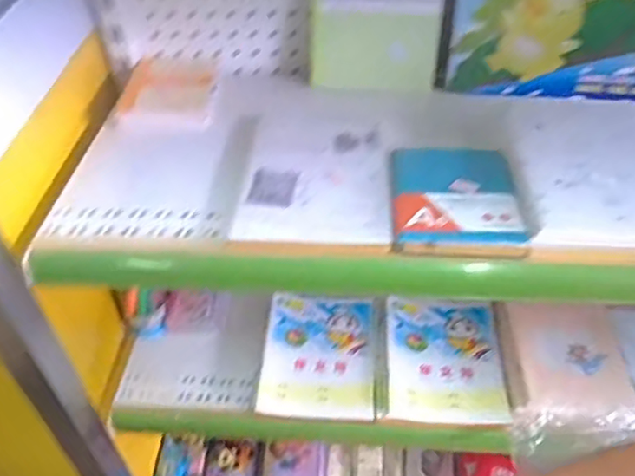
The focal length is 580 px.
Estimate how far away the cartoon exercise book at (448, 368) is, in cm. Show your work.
Edge pixels: (448, 301), (448, 424)
Real size: about 15.6 cm
Size in pixels = 424 - 301 = 123 px
Depth = focal length * real size / size in pixels = 580 * 15.6 / 123 = 73.6 cm
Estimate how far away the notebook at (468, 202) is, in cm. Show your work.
Edge pixels: (390, 196), (518, 196)
Real size: about 11.7 cm
Size in pixels = 518 - 390 = 128 px
Depth = focal length * real size / size in pixels = 580 * 11.7 / 128 = 53.0 cm
